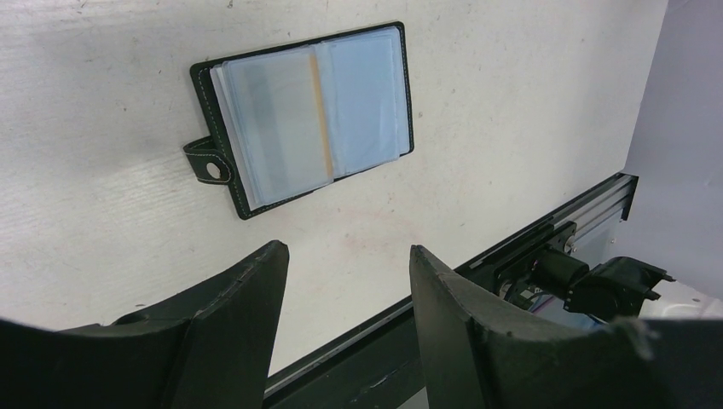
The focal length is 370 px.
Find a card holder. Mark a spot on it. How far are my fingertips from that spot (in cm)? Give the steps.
Where the fingertips would meet: at (346, 251), depth ≈ 14.9 cm
Card holder: at (307, 101), depth ≈ 24.6 cm
Forward = object depth - fingertip depth = 24.6 - 14.9 = 9.7 cm
Right of the fingertips ≈ -3.0 cm
Down from the fingertips ≈ -8.8 cm
Straight-line distance = √(forward² + right² + down²) = √(9.7² + (-3.0)² + (-8.8)²) = 13.4 cm
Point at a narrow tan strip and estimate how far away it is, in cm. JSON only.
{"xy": [315, 64], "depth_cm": 24.0}
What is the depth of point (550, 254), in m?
0.528
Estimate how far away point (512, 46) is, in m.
0.361
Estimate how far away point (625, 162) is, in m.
0.673
